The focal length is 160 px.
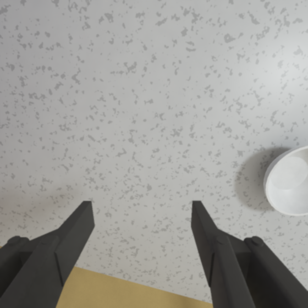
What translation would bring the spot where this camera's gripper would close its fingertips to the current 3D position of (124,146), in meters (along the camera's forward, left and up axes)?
(0.126, 0.034, 0.052)

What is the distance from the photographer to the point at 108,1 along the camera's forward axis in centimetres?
18.5

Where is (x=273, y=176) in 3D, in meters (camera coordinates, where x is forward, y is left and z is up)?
(0.239, -0.174, -0.033)

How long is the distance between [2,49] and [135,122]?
185mm

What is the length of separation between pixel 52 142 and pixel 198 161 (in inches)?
8.48

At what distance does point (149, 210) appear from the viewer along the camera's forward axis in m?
0.266

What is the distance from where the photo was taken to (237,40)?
0.193 meters

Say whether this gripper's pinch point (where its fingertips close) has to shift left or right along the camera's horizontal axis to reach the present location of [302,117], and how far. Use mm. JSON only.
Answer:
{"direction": "right", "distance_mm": 206}

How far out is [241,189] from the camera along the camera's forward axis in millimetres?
251

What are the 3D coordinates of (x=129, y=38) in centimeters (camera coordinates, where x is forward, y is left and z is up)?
(19.6, 2.9, 13.9)

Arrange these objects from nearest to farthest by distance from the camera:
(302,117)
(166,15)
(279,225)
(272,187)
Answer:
(166,15) → (302,117) → (272,187) → (279,225)

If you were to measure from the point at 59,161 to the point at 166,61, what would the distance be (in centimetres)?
20.6

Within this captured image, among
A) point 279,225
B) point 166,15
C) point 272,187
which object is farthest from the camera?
point 279,225

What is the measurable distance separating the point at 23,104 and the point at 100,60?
0.403 feet

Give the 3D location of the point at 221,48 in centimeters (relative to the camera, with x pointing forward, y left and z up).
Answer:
(19.6, -8.1, 12.7)

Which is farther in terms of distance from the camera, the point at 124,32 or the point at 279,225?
the point at 279,225

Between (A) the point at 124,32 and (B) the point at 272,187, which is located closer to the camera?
(A) the point at 124,32

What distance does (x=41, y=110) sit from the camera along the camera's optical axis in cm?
22.3

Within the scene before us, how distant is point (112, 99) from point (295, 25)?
23.2cm

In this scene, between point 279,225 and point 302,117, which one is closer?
point 302,117

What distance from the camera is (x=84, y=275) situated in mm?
493

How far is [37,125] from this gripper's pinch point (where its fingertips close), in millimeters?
212

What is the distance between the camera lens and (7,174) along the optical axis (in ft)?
0.831

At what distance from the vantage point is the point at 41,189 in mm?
259

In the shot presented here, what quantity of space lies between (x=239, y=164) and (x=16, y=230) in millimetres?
387

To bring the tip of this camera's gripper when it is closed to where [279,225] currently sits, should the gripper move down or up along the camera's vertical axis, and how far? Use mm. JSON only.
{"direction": "down", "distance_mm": 78}

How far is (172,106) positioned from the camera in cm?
21.7
